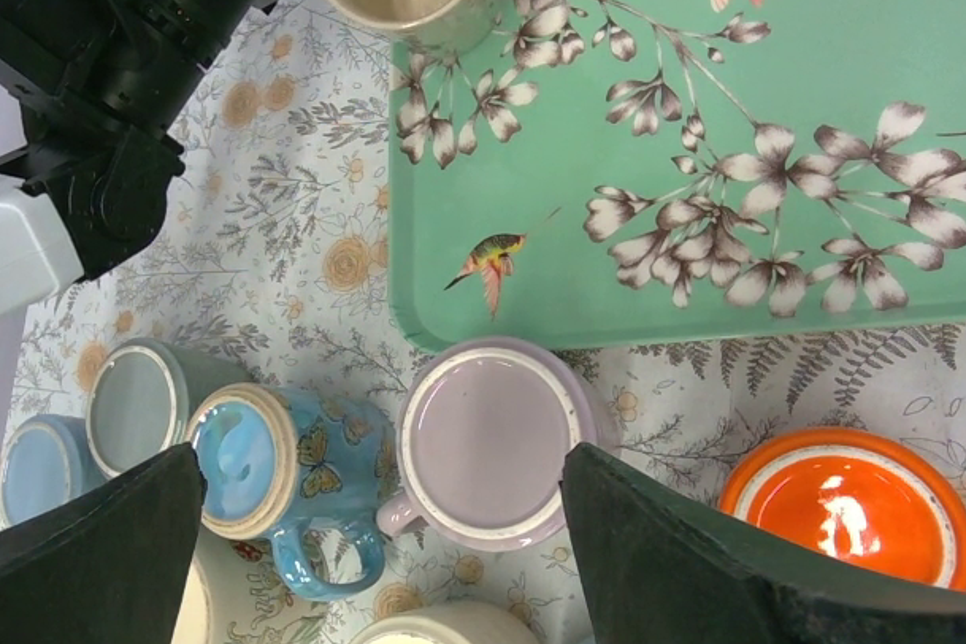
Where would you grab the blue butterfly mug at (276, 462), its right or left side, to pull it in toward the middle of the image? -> right
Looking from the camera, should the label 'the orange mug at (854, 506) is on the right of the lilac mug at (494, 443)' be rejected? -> no
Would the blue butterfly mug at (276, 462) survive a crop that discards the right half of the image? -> yes
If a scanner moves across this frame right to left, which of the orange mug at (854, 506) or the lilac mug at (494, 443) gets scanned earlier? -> the orange mug
